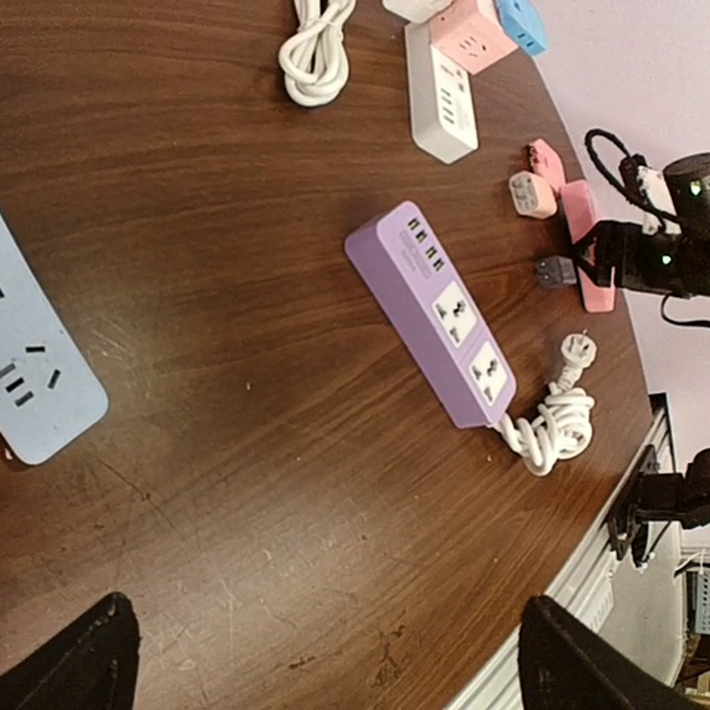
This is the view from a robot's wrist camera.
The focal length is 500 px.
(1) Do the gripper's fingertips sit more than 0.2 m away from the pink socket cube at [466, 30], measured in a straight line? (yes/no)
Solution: Yes
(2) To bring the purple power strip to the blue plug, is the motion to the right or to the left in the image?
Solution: Right
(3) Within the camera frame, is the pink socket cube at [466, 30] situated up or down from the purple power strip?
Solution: Up
